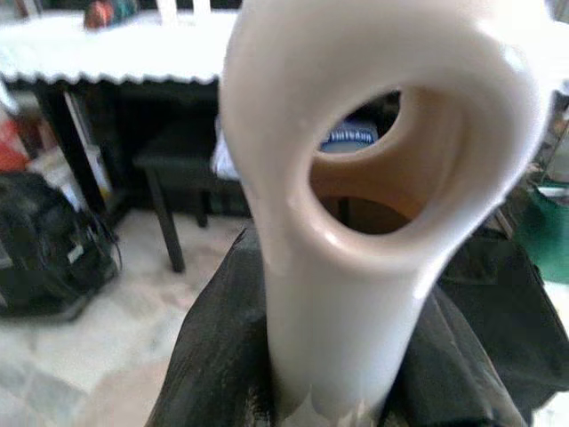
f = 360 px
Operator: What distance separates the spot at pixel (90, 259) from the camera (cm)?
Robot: 102.3 centimetres
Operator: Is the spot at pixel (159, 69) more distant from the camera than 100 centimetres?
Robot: nope
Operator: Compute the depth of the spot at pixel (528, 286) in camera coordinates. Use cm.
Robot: 86.3 centimetres
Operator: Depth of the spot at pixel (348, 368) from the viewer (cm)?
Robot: 5.5 centimetres
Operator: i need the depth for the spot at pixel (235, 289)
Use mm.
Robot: 65 millimetres
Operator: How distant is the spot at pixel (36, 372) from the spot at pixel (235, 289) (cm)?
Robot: 112.4 centimetres
